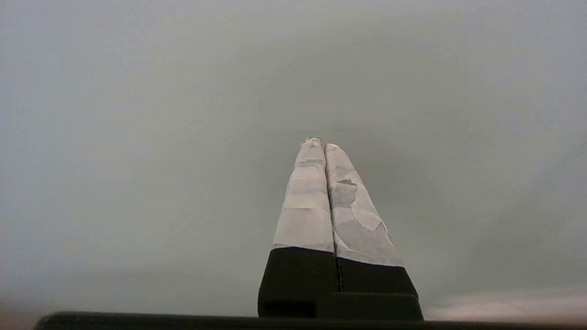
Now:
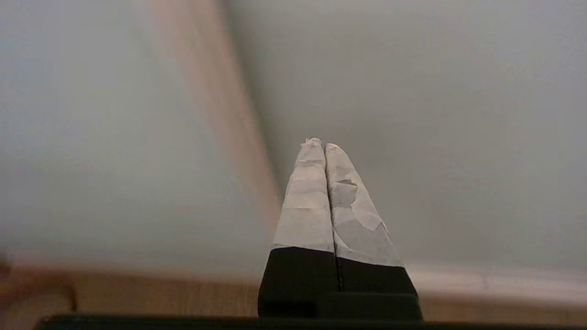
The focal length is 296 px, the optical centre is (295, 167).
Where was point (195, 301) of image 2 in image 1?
out of view
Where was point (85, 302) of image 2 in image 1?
out of view
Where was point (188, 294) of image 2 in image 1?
out of view
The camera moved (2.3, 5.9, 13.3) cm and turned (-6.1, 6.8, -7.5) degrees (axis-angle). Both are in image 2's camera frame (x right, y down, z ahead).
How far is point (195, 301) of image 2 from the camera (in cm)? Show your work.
In image 1: out of view, so can't triangulate
Depth by eye ≈ 82.1 cm
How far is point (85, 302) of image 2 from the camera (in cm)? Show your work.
In image 1: out of view, so can't triangulate
Depth by eye ≈ 83.5 cm
